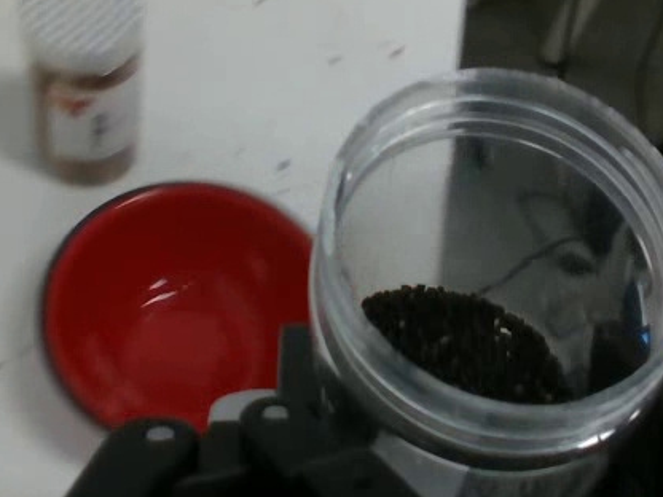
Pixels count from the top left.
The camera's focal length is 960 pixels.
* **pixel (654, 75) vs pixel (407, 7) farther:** pixel (654, 75)
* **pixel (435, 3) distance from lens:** 71.0 cm
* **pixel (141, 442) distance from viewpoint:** 13.8 cm
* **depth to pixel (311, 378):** 16.8 cm
